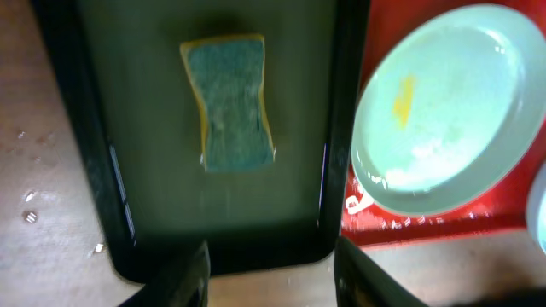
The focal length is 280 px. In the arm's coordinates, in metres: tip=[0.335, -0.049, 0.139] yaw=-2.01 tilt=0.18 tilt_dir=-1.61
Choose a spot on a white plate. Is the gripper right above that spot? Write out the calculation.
White plate: at (452, 110)
Spot straight below the gripper: (245, 138)
Error right in the picture ≈ 0.194 m
Error up in the picture ≈ 0.010 m
Picture right, in the arm's axes = (cos(yaw), sin(yaw)) = (cos(-2.01), sin(-2.01)) = (-0.425, -0.905)
Picture up, in the arm's axes = (-sin(yaw), cos(yaw)) = (0.905, -0.425)
Move = error right · picture right + error up · picture up = 0.194 · (-0.425, -0.905) + 0.010 · (0.905, -0.425) = (-0.073, -0.180) m
Goal = tip + move = (0.335, -0.049) + (-0.073, -0.180) = (0.262, -0.229) m
Length of the move = √((-0.073)² + (-0.180)²) = 0.194 m
Lined up (within 0.02 m)? 0.194 ≥ 0.02, so no
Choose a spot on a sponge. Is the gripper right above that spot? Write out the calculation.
Sponge: at (223, 59)
Spot straight below the gripper: (245, 138)
Error right in the picture ≈ -0.013 m
Error up in the picture ≈ 0.057 m
Picture right, in the arm's axes = (cos(yaw), sin(yaw)) = (cos(-2.01), sin(-2.01)) = (-0.425, -0.905)
Picture up, in the arm's axes = (-sin(yaw), cos(yaw)) = (0.905, -0.425)
Move = error right · picture right + error up · picture up = -0.013 · (-0.425, -0.905) + 0.057 · (0.905, -0.425) = (0.057, -0.012) m
Goal = tip + move = (0.335, -0.049) + (0.057, -0.012) = (0.392, -0.061) m
Length of the move = √(0.057² + (-0.012)²) = 0.058 m
Lined up (within 0.02 m)? 0.058 ≥ 0.02, so no
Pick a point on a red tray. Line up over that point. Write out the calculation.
Red tray: at (493, 213)
Spot straight below the gripper: (245, 138)
Error right in the picture ≈ 0.292 m
Error up in the picture ≈ -0.118 m
Picture right, in the arm's axes = (cos(yaw), sin(yaw)) = (cos(-2.01), sin(-2.01)) = (-0.425, -0.905)
Picture up, in the arm's axes = (-sin(yaw), cos(yaw)) = (0.905, -0.425)
Move = error right · picture right + error up · picture up = 0.292 · (-0.425, -0.905) + (-0.118) · (0.905, -0.425) = (-0.231, -0.214) m
Goal = tip + move = (0.335, -0.049) + (-0.231, -0.214) = (0.104, -0.263) m
Length of the move = √((-0.231)² + (-0.214)²) = 0.315 m
Lined up already (within 0.02 m)? 0.315 ≥ 0.02, so no
